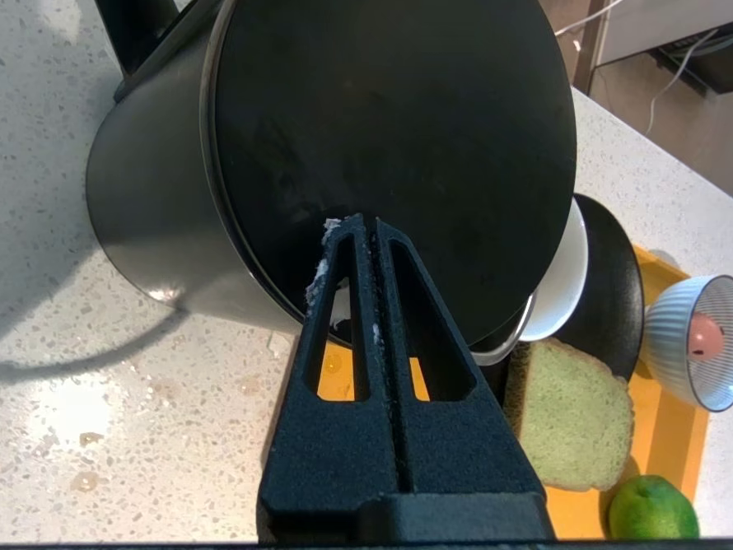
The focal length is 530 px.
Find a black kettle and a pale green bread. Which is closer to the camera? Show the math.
Black kettle: at (347, 90), depth: about 12.4 cm
Pale green bread: at (567, 404), depth: about 38.9 cm
Depths: 12.4 < 38.9
Answer: black kettle
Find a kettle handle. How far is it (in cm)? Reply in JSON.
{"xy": [149, 30], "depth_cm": 22.6}
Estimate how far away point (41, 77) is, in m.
0.26
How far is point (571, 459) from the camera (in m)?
0.39
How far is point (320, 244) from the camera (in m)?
0.12
